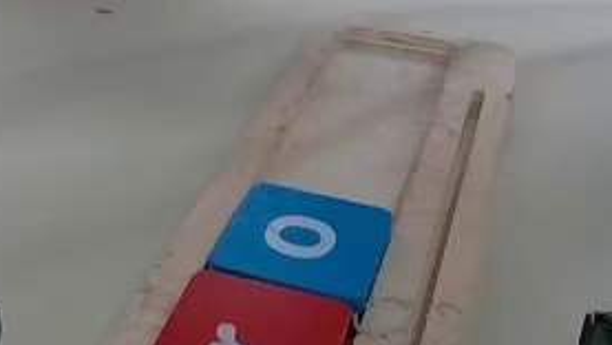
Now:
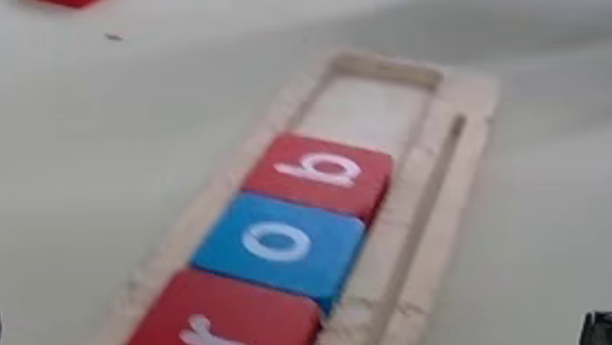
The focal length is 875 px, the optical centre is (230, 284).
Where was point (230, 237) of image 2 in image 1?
[250, 233]
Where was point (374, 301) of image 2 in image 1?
[408, 301]
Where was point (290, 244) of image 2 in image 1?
[314, 239]
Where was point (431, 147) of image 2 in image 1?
[451, 126]
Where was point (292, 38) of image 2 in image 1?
[292, 9]
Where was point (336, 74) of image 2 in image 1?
[344, 48]
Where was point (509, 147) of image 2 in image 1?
[529, 123]
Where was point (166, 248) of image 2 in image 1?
[181, 246]
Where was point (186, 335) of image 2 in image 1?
out of view
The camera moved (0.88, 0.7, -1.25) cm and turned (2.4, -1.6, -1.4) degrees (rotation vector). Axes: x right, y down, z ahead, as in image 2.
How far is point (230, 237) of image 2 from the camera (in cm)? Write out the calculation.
Same point in image 1: (250, 233)
Lens distortion: small
With the camera's turn undone = (250, 233) rotated by (-2.4, 1.6, 1.4) degrees = (275, 270)
Parallax in x = 275 - 230 = 45 px
Pixels from centre = 275 - 230 = 45 px
Depth = (focal length · move right - pixels from centre · move ahead) / parallax = (875 · 0.88 - 45 · (-1.25)) / 45 = (770 - (-56.25)) / 45 = 826.25 / 45 = 18.4 cm
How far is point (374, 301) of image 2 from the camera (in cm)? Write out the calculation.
Same point in image 1: (408, 301)
Lens distortion: small
With the camera's turn undone = (408, 301) rotated by (-2.4, 1.6, 1.4) degrees = (433, 343)
Parallax in x = 433 - 374 = 59 px
Pixels from centre = 433 - 230 = 203 px
Depth = (focal length · move right - pixels from centre · move ahead) / parallax = (875 · 0.88 - 203 · (-1.25)) / 59 = (770 - (-253.75)) / 59 = 1023.75 / 59 = 17.4 cm
